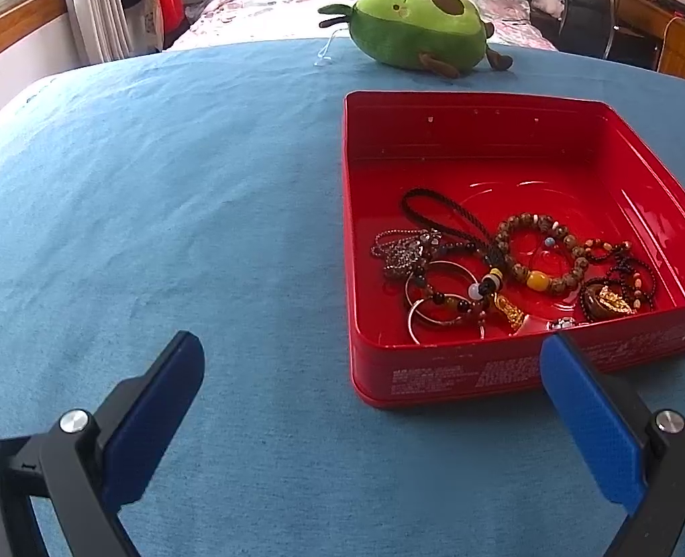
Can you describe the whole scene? An open red container holding beaded bracelets, rings of metal and other jewellery sits on a blue cloth. A green plush toy lies behind it, and the two jaws of a gripper with blue pads reach in from the bottom corners. Further back there is patterned fabric and some wooden furniture.
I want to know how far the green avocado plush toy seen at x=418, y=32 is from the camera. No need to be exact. 414 mm
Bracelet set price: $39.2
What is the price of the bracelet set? $39.2
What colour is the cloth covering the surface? Blue
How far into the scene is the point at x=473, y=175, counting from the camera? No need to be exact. 331 mm
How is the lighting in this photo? It is bright enough to see everything clearly, with some shiny reflections inside the container.
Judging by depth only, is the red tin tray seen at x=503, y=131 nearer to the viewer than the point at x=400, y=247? no
